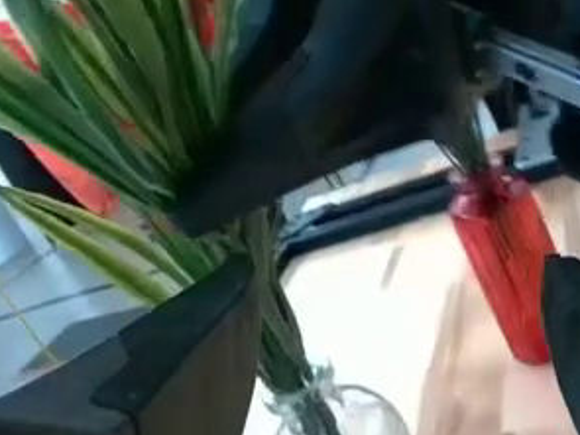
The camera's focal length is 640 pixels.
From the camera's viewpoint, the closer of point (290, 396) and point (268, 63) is point (268, 63).
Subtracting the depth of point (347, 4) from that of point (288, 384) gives 0.13 m.
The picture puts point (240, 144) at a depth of 0.15 m.
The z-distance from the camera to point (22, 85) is 0.13 m.
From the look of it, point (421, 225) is 0.66 m from the camera.
